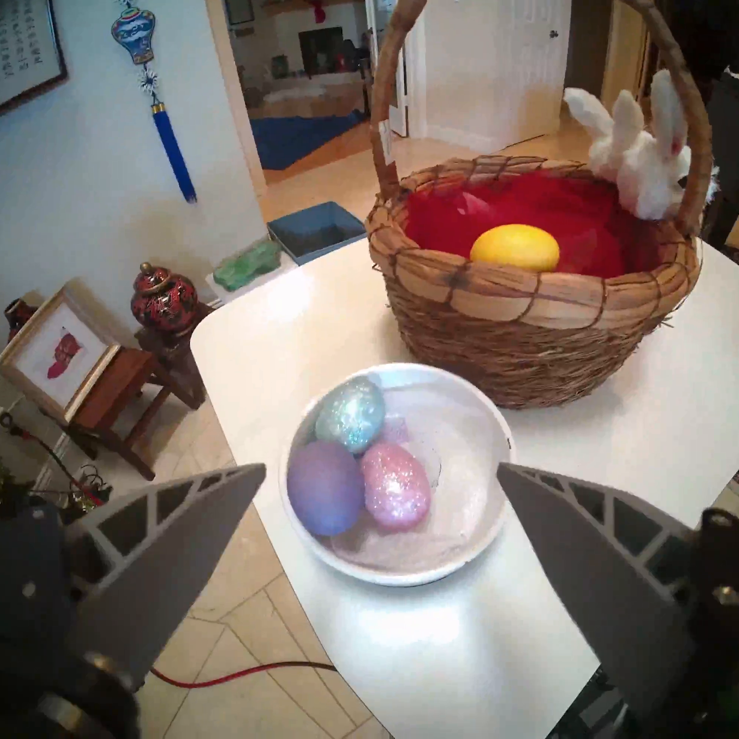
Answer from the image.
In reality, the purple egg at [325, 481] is 3.9 cm wide.
